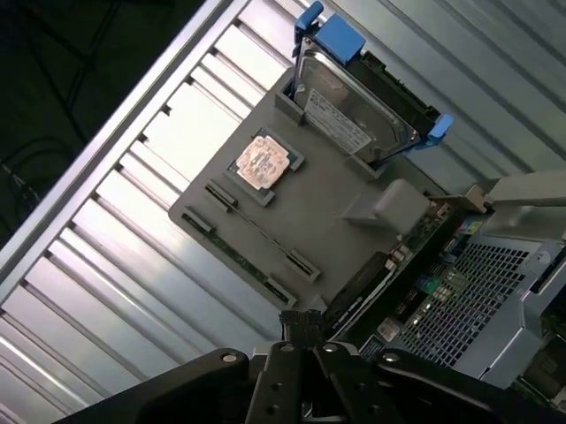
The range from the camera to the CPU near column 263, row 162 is 350 millimetres.
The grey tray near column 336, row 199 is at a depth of 364 millimetres.
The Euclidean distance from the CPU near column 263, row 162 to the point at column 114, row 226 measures 174 millimetres.
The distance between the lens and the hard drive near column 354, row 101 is 235 millimetres.
